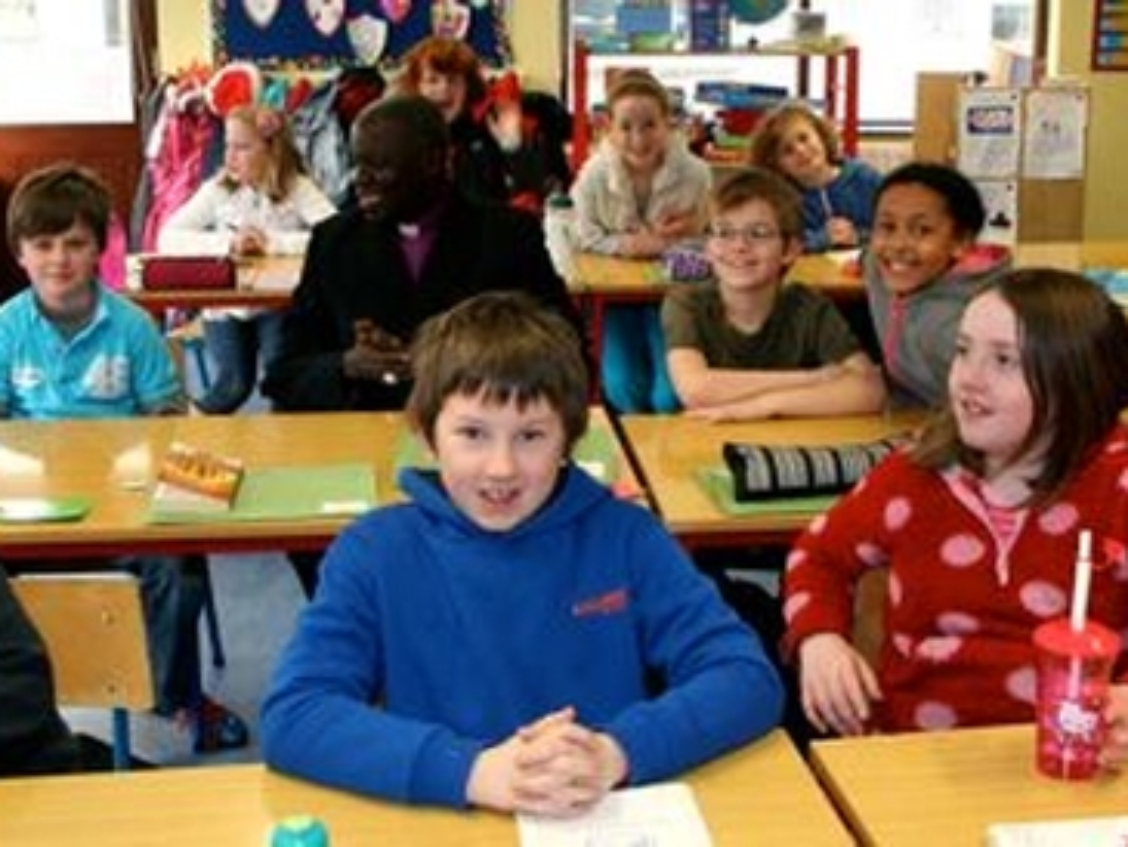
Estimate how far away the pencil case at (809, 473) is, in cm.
301.2
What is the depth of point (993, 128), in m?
6.340
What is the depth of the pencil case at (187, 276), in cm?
493.4
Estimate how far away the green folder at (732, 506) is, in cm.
298.6
